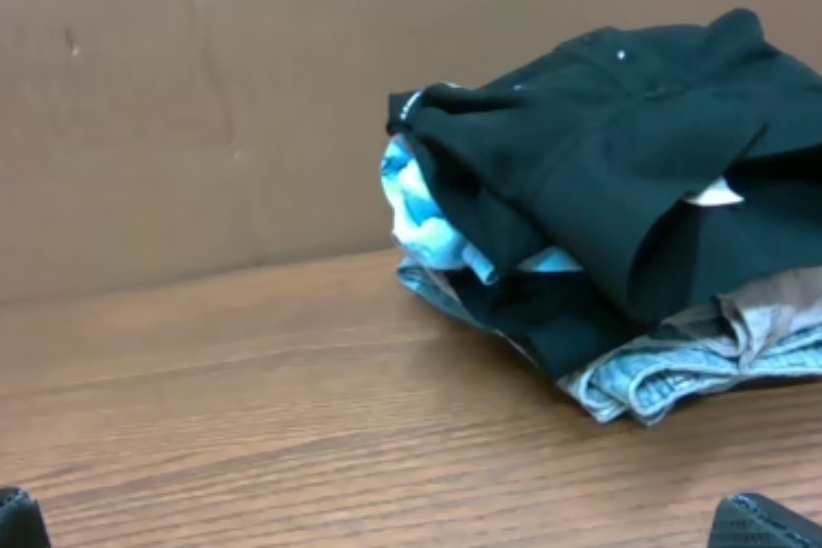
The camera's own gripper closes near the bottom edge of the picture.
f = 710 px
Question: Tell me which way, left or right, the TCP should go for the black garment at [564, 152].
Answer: right

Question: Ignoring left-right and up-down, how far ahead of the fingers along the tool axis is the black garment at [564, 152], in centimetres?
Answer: 25.0

